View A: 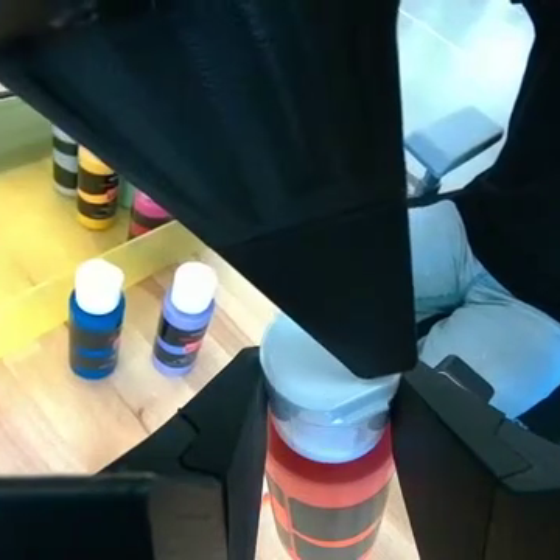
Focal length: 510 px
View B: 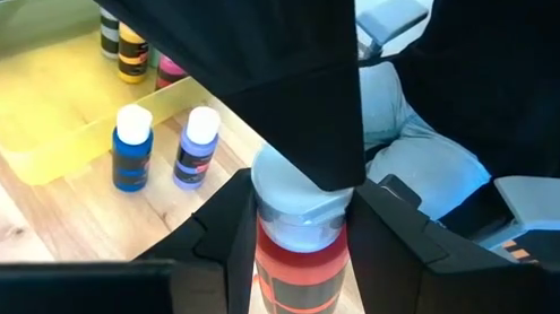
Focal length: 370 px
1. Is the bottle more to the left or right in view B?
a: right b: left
b
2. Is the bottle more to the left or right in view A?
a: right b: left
b
